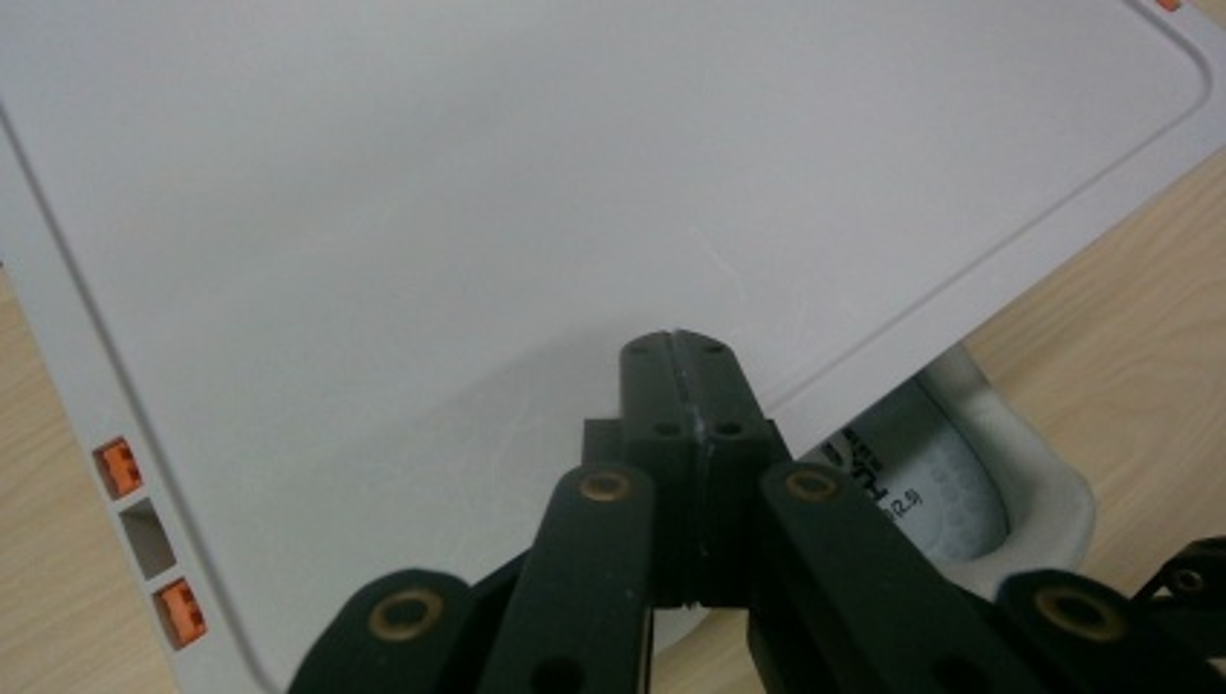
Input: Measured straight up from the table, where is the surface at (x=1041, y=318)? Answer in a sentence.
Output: It's 0.000 metres up.
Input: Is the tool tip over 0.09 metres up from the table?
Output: yes
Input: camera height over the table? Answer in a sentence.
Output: The camera is at 0.275 metres.
